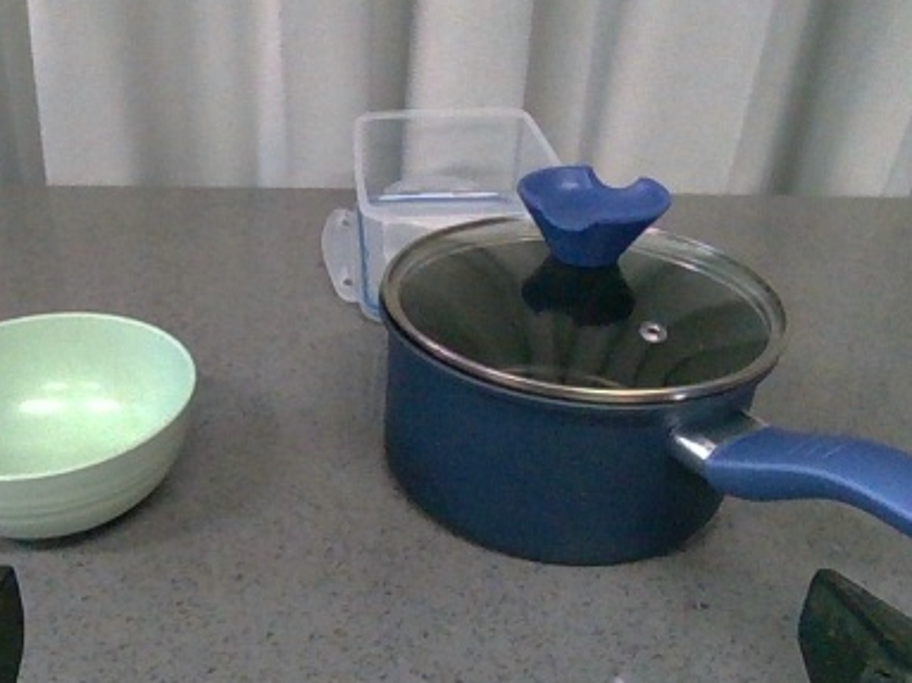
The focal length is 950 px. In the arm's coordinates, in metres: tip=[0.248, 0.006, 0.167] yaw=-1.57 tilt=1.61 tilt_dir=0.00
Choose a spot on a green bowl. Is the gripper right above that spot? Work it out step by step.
Green bowl: pixel (36, 424)
Going straight down, the gripper lands: below the picture
Gap right in the picture ≈ -0.149 m
Gap up in the picture ≈ 0.322 m
Picture right, in the arm's axes = (cos(yaw), sin(yaw)) = (cos(-1.57), sin(-1.57)) = (0.001, -1.000)
Picture up, in the arm's axes = (-sin(yaw), cos(yaw)) = (1.000, 0.001)
Move = gap right × picture right + gap up × picture up = -0.149 × (0.001, -1.000) + 0.322 × (1.000, 0.001) = (0.322, 0.149) m
Target = tip + move = (0.248, 0.006) + (0.322, 0.149) = (0.570, 0.155) m
Length of the move = √(0.322² + 0.149²) = 0.355 m
Lined up (within 0.02 m)? 0.355 ≥ 0.02, so no
